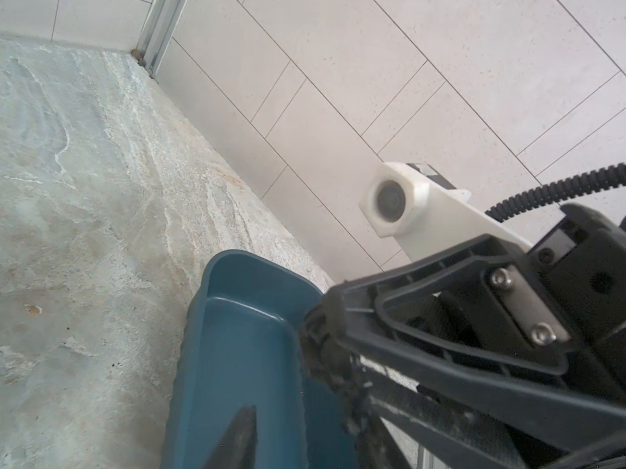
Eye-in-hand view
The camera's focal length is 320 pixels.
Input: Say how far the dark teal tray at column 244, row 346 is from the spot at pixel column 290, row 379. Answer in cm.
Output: approx. 6.3cm
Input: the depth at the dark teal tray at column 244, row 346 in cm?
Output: approx. 34.0cm
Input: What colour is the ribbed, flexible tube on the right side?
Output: Black
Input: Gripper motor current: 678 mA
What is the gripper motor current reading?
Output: 678 mA
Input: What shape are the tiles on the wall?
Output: Rectangular
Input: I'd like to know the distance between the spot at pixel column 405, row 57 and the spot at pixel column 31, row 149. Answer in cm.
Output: approx. 46.4cm
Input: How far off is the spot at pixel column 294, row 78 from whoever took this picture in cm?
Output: approx. 52.5cm
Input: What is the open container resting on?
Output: The open container is resting on a stone-patterned surface.
